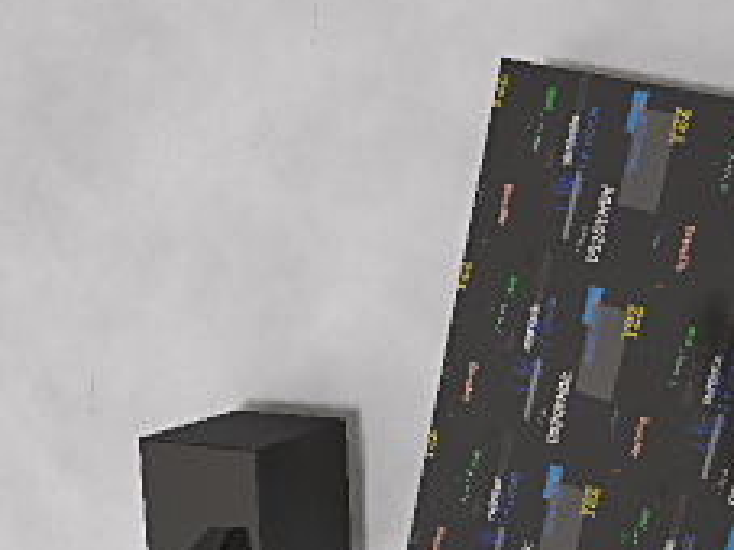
Say the depth of the block at pixel [257, 490]. Measure in cm. 29 cm
In this image, is the spot at [570, 234] over 60 cm away from the camera? (yes/no) no
In this picture, how far from the camera is the spot at [114, 380]? Measure in cm. 39 cm
Does the spot at [619, 241] or the spot at [163, 192] sit farther from the camera? the spot at [163, 192]
Estimate the true distance between the spot at [570, 234] and the block at pixel [257, 490]. Measure in cm. 12 cm
How much distance separates the camera from the spot at [658, 189]? Measure in cm. 24 cm
Guess how far the spot at [321, 98] is from the lens. Measure in cm. 32 cm
What's the z-distance of the spot at [140, 118] from the camera? Measure in cm. 37 cm
